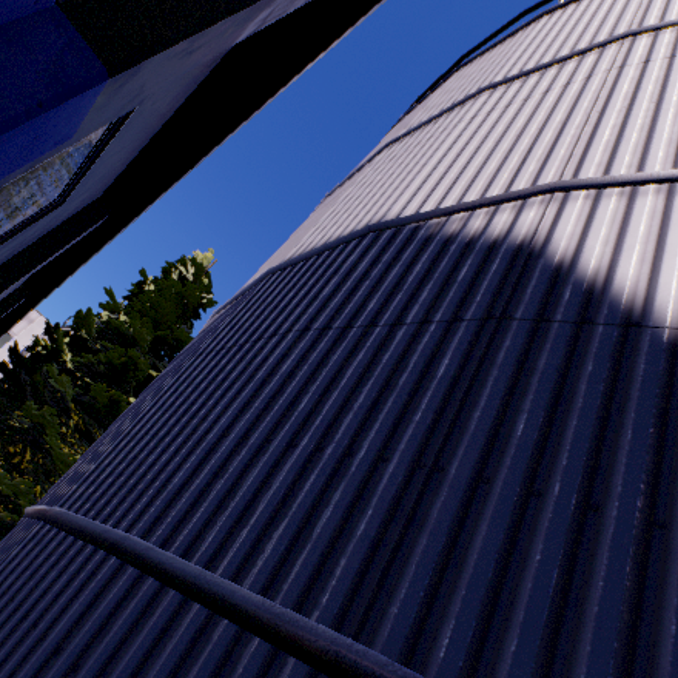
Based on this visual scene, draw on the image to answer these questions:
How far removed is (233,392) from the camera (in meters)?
3.27

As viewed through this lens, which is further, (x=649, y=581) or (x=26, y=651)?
(x=26, y=651)

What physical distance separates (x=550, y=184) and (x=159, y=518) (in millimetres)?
3193

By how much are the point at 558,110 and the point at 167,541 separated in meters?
4.63

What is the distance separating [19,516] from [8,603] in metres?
11.5

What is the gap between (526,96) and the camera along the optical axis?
17.3ft

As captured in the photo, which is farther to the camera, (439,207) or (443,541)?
(439,207)

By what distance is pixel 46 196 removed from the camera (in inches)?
358

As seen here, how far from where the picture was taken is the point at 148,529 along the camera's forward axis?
2.49m

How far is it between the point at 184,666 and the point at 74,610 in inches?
33.4

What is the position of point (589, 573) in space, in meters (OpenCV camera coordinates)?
(0.77, 0.73, 1.54)

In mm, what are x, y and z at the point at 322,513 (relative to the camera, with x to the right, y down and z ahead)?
(-73, 748, 2063)

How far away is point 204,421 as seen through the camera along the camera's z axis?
3165mm

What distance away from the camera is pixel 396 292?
3294 millimetres

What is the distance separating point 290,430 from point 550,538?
1.38 m

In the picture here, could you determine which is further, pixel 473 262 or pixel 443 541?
pixel 473 262

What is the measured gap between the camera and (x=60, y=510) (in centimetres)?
337

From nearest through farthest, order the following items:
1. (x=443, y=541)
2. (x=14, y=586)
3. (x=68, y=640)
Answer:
(x=443, y=541), (x=68, y=640), (x=14, y=586)

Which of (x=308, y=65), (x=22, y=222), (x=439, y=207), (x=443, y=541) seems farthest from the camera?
(x=22, y=222)

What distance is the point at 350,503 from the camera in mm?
2045

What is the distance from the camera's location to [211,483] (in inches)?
101

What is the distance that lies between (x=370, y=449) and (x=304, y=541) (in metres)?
0.51

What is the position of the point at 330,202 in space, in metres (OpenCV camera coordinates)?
(-0.14, -1.88, 6.98)
